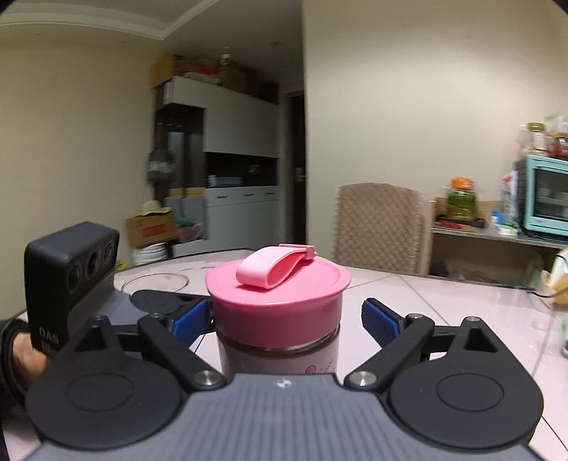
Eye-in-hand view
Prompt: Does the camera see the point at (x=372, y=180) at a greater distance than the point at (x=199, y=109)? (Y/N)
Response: N

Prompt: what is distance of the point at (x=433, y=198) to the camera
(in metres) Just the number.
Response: 1.09

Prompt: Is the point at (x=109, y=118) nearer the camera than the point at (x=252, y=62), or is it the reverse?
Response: point at (x=109, y=118)

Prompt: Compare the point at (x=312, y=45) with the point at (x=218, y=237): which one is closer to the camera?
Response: point at (x=312, y=45)

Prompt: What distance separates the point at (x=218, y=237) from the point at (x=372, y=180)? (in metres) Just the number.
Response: 1.63

